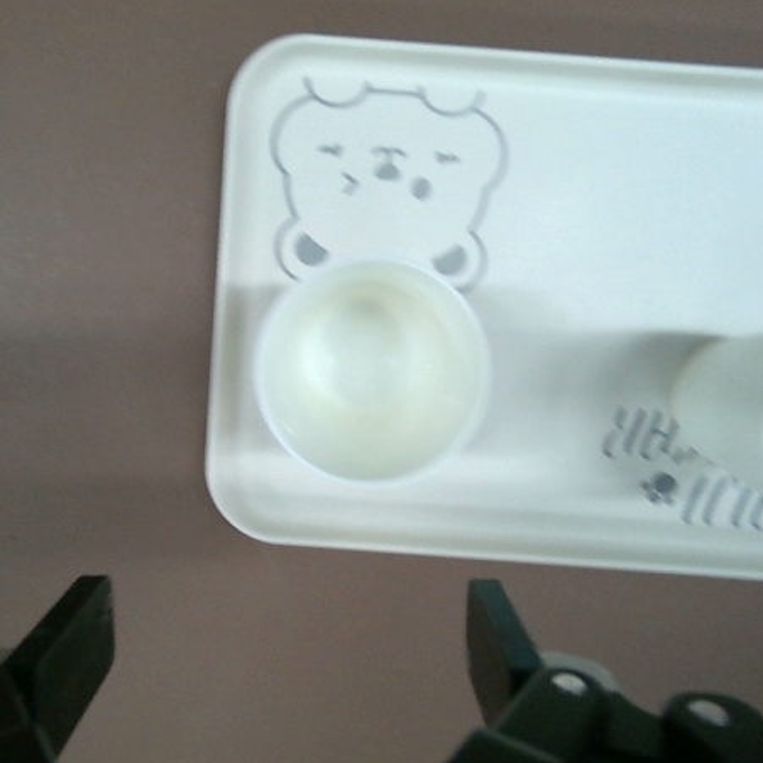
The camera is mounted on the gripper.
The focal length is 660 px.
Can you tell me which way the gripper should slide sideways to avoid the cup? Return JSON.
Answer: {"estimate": "left"}
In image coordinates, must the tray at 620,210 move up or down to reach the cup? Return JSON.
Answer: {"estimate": "down"}
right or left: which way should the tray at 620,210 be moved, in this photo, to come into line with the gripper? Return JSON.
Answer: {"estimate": "left"}
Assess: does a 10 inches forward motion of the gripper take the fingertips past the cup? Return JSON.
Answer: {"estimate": true}
